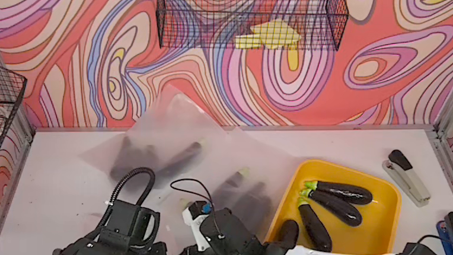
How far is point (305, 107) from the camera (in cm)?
122.7
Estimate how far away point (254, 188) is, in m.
1.08
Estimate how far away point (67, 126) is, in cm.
125.4
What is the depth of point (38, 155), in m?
1.21
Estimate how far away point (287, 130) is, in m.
1.25
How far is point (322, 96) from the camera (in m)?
1.18
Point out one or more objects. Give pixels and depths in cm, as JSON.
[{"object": "grey black stapler", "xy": [395, 166], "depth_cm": 110.2}]
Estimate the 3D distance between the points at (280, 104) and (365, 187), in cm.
33.1
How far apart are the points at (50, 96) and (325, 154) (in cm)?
75.6
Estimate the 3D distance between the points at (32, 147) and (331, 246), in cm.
83.7
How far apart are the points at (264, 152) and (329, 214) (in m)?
0.26
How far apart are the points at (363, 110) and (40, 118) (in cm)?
91.9
